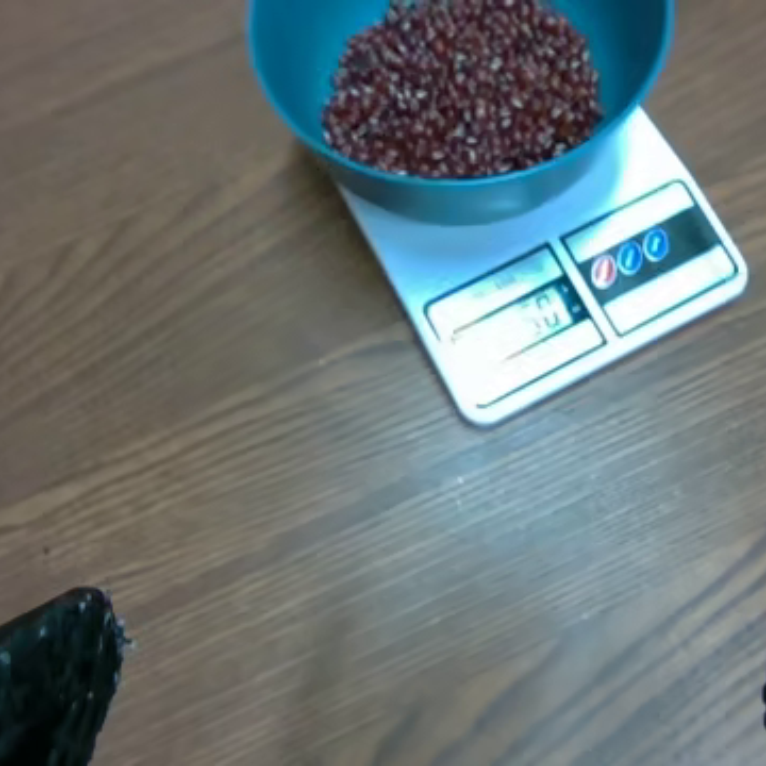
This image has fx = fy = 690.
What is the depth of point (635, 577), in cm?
30.1
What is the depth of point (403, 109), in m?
0.313
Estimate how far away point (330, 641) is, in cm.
29.9
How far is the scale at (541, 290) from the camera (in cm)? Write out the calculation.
True size ≈ 15.1 cm
Edge pixels: (409, 312), (684, 168)
Size in the image = √((684 − 409)² + (312 − 168)²) = 310 px
Depth = focal length × true size ÷ size in the image = 690 × 15.1 ÷ 310 = 33.6 cm
